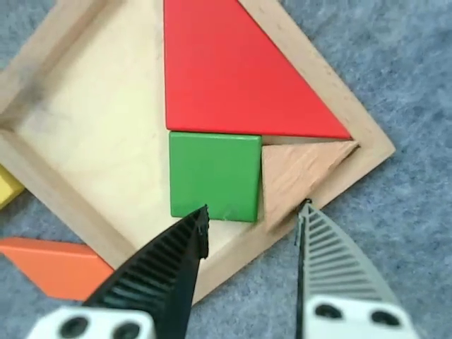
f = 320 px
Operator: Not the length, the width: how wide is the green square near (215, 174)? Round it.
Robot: I'd put it at 4 centimeters.
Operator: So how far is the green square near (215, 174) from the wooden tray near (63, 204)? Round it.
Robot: Around 7 centimeters.
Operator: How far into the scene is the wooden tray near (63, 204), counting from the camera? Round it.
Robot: Its depth is about 14 centimeters.
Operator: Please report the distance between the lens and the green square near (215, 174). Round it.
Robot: The green square near (215, 174) sits about 12 centimeters away.
